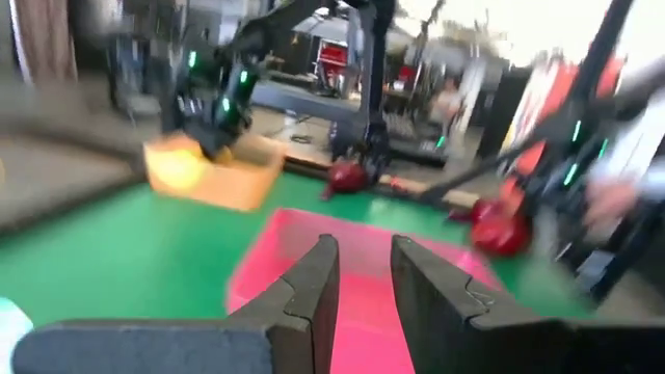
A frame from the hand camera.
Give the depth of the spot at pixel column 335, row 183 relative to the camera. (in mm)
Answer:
720 millimeters
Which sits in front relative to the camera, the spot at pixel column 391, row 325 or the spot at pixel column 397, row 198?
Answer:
the spot at pixel column 391, row 325
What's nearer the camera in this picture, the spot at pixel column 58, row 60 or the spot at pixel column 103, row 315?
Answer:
the spot at pixel column 103, row 315
